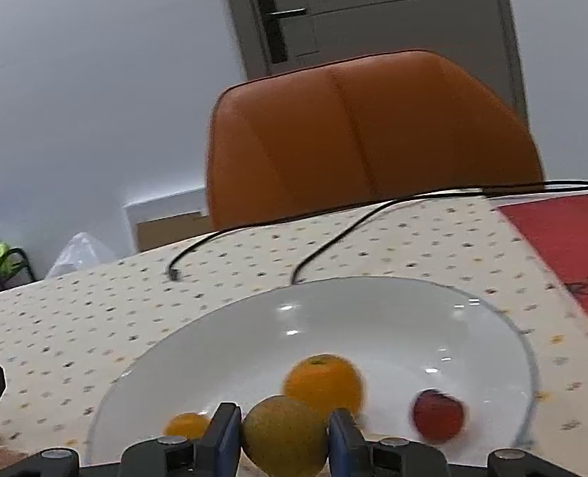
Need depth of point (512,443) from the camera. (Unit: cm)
roughly 16.8 cm

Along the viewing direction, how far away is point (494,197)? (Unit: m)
roughly 0.533 m

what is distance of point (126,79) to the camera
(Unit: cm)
roughly 169.7 cm

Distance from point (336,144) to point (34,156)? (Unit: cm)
roughly 148.0 cm

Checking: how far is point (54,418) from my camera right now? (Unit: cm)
roughly 31.5 cm

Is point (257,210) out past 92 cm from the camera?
no

